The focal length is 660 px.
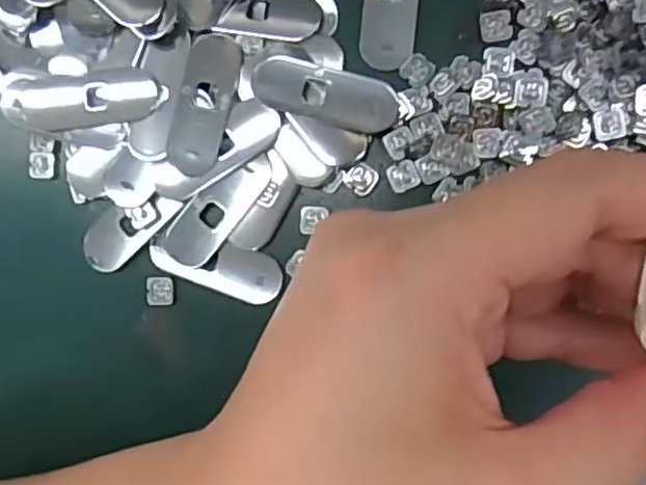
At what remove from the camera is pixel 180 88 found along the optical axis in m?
0.23

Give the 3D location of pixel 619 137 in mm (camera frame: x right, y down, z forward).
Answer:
(96, -34, 214)

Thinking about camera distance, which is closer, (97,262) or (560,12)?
(560,12)

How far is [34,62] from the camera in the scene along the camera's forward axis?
242 mm

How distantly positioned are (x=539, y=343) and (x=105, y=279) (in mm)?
161

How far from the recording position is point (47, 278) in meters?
0.25

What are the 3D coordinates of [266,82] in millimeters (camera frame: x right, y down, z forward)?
(-20, -56, 227)

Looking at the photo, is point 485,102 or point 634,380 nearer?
point 634,380

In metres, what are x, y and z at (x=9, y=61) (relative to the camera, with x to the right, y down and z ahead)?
(-0.118, -0.068, 0.243)

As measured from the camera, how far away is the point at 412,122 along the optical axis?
22.6cm

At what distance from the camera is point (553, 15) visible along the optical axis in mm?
219

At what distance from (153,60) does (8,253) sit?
3.72 inches

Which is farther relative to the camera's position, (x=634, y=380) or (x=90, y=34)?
(x=90, y=34)

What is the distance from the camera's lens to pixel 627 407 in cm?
12.3

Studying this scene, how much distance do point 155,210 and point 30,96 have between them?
2.40 inches

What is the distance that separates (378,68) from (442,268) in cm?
13.3

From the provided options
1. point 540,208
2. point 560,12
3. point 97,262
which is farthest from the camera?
point 97,262

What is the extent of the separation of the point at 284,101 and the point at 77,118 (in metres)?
0.07

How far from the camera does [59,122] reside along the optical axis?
9.26 inches

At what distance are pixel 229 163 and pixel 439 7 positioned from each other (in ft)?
0.30

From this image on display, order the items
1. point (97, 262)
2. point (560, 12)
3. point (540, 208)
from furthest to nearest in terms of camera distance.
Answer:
point (97, 262)
point (560, 12)
point (540, 208)

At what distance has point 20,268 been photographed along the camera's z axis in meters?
0.25

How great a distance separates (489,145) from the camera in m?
0.22
